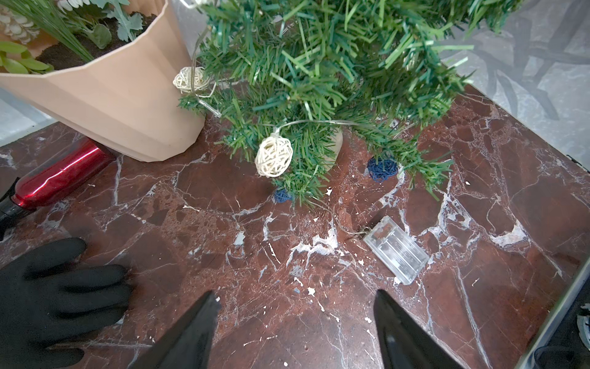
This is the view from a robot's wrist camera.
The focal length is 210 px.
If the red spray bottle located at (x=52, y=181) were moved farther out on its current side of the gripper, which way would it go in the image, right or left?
Left.
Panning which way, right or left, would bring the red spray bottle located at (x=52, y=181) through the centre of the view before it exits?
Left.
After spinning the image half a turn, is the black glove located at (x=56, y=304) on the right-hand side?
Yes.
